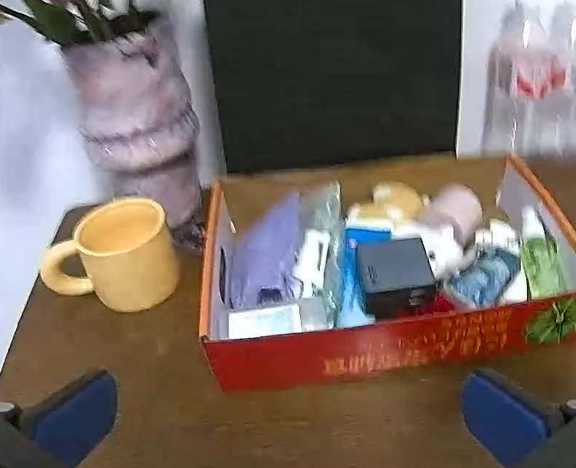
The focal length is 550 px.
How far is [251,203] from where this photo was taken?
0.60m

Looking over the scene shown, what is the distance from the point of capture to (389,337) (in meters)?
0.41

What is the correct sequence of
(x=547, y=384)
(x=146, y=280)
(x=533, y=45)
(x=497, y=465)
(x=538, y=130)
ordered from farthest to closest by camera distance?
(x=538, y=130) → (x=533, y=45) → (x=146, y=280) → (x=547, y=384) → (x=497, y=465)

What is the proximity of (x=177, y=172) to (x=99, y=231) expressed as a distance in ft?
0.39

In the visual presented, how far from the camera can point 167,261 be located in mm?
541

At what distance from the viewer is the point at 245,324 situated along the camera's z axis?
0.42 meters

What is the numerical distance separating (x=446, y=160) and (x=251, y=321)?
29.8cm

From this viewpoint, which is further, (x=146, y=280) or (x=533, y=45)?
(x=533, y=45)

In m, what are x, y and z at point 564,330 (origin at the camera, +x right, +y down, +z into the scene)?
(0.241, 0.084, 0.430)

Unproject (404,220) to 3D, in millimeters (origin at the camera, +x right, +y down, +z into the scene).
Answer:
(114, -14, 530)

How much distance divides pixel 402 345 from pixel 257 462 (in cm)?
14.6

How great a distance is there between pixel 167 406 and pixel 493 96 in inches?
21.34

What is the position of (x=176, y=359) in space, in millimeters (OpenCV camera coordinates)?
(-102, 115, 484)

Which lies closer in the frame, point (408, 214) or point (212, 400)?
point (212, 400)

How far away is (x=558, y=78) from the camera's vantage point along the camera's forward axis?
613mm

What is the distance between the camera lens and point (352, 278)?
1.580 ft

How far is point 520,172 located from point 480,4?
0.724 feet

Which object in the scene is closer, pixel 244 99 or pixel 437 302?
pixel 437 302

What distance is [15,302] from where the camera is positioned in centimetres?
86.1

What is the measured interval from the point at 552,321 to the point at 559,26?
0.41 m

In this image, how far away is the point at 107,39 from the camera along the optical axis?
1.643 feet

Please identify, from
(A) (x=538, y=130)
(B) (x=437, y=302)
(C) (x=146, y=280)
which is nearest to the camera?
(B) (x=437, y=302)

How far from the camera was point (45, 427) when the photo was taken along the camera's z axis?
10.1 cm
